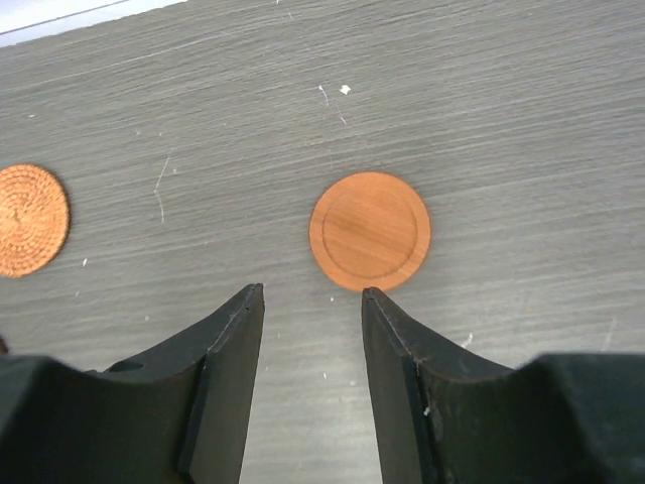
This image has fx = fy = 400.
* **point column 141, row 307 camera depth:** 32.6 centimeters.
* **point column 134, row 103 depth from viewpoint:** 33.8 centimeters.
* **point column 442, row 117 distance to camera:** 29.5 centimeters.
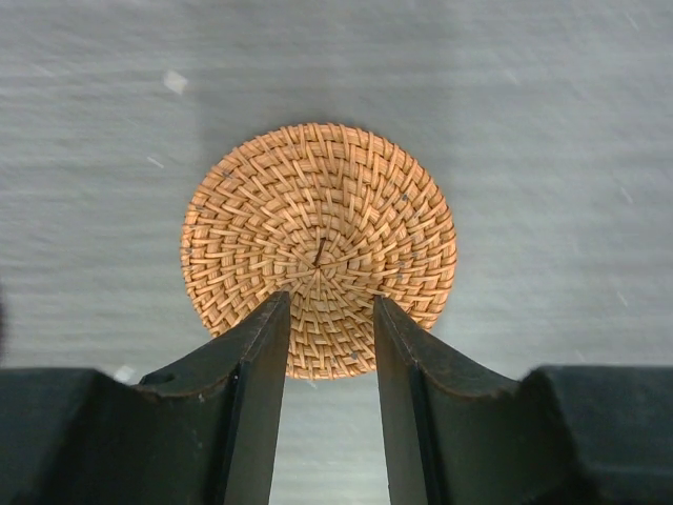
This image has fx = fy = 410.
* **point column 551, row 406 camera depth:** 3.5 centimeters.
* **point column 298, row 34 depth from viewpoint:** 13.1 centimeters.
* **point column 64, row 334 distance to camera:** 16.5 centimeters.
